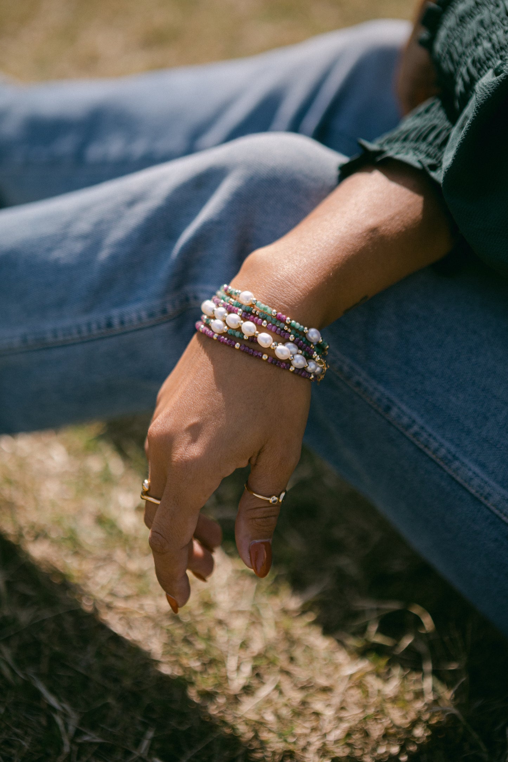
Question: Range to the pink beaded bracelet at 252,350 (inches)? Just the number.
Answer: 11.3

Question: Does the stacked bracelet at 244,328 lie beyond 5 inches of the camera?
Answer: Yep

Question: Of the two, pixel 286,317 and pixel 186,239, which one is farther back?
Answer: pixel 186,239

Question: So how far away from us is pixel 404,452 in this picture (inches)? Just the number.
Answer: 13.2

